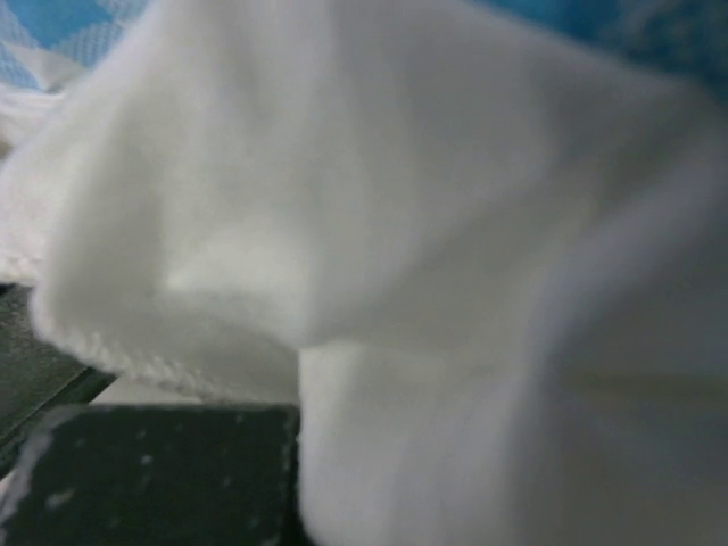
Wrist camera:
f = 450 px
Estimate depth: pixel (x=34, y=494). Tell me briefly.
Somewhere near 3 centimetres.
Could you estimate how far pixel (x=133, y=446) is from the camera? Tell me briefly.
Approximately 3 centimetres.
Depth estimate for pixel (x=245, y=482), please. Tell me briefly.
Estimated at 3 centimetres.
For this image, determine the depth of pixel (x=134, y=443). Tell me briefly.
3 centimetres.
What's the straight distance from pixel (x=34, y=494) over to pixel (x=179, y=524)? Tell me briefly.
Approximately 1 centimetre.
